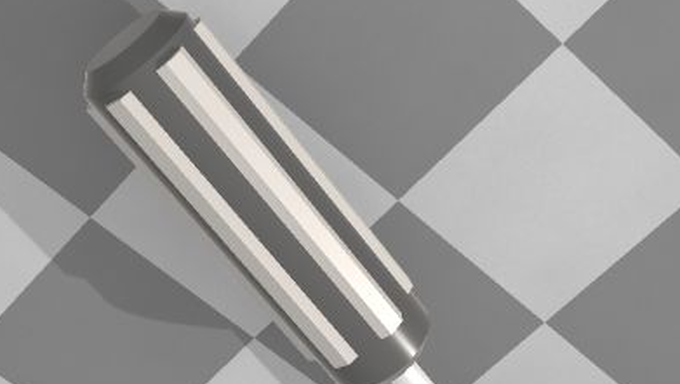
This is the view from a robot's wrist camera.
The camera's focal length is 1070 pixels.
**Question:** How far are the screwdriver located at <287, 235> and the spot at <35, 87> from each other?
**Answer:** roughly 5.2 centimetres

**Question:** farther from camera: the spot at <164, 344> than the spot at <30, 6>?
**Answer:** yes

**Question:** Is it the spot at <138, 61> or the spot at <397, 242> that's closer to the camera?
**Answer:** the spot at <138, 61>

